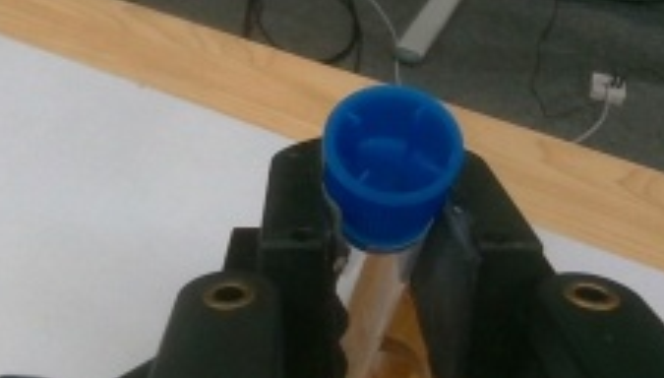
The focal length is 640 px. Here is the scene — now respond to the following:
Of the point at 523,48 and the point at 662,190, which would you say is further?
the point at 523,48

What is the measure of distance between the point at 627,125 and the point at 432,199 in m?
1.432

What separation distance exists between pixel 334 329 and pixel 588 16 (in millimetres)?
1753

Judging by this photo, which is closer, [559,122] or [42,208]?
[42,208]

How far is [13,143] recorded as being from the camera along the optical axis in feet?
1.137

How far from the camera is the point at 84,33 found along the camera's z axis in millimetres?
450

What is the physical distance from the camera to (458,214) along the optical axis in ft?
0.279

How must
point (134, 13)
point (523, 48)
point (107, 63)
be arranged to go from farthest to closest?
1. point (523, 48)
2. point (134, 13)
3. point (107, 63)

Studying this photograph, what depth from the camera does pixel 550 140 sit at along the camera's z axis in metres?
0.411

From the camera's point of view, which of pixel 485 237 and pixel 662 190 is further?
pixel 662 190

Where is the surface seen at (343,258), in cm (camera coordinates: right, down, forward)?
(0.2, 1.0, 9.4)

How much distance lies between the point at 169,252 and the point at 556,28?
4.930 ft

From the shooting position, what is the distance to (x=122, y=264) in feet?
0.985

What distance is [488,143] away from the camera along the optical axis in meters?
0.406

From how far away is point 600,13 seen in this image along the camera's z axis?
166.1cm

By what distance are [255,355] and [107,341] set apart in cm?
23.6

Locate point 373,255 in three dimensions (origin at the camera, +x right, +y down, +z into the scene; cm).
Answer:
(0.6, 0.9, 9.2)

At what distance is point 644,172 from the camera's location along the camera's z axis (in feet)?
1.302

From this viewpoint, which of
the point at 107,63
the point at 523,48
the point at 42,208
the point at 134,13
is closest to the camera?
the point at 42,208

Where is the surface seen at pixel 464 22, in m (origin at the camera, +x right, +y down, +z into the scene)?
(0.328, -0.415, 1.589)

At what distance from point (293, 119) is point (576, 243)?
0.595 feet

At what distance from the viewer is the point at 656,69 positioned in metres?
1.515

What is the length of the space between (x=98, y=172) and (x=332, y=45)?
1213mm
